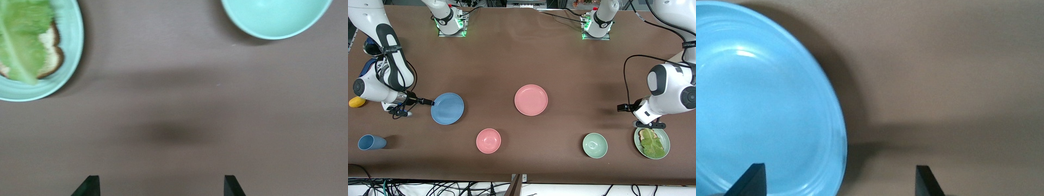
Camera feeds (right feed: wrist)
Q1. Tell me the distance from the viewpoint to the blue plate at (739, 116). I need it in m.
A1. The depth is 0.218 m.

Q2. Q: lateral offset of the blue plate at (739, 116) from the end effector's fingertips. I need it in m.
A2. Roughly 0.092 m to the left for the blue plate at (739, 116).

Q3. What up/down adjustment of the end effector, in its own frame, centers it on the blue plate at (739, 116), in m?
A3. It's 0.020 m up.

